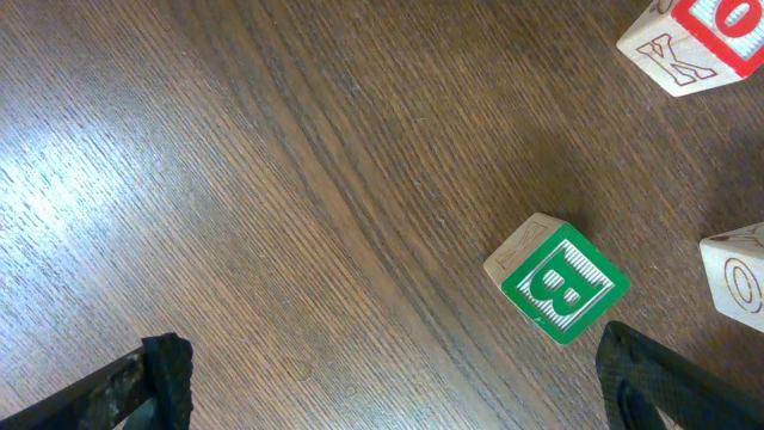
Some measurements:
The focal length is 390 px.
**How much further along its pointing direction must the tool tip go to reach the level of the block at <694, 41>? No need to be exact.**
About 9 cm

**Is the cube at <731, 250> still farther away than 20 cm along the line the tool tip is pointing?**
No

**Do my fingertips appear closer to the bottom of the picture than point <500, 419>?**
No

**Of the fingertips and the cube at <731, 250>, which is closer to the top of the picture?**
The cube at <731, 250>

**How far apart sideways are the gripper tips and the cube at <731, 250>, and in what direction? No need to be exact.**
Right by 15 cm

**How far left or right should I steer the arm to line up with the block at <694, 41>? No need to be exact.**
Right by 12 cm

